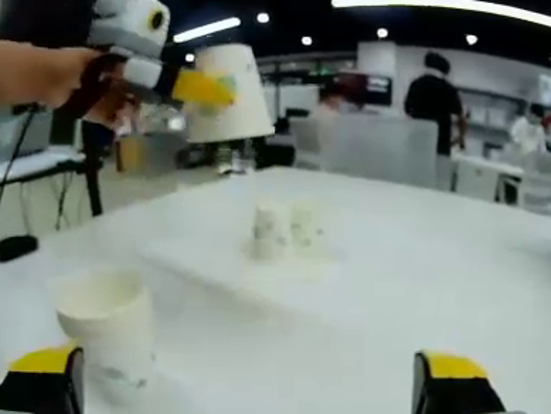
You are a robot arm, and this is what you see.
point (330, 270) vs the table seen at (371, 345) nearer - The table seen at (371, 345).
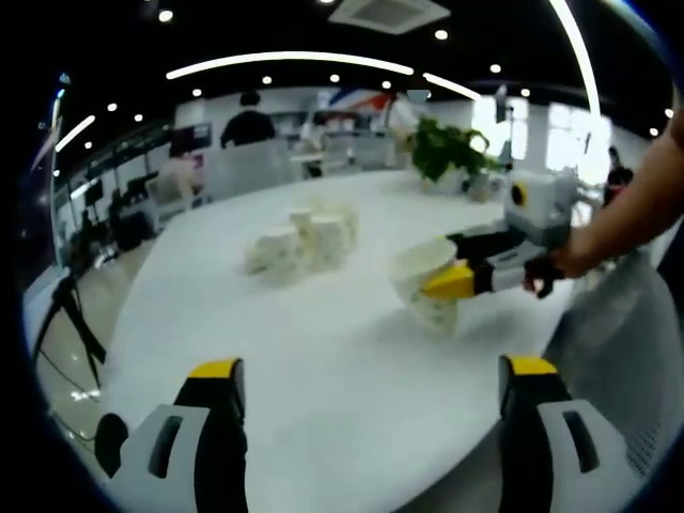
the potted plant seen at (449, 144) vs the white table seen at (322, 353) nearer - The white table.
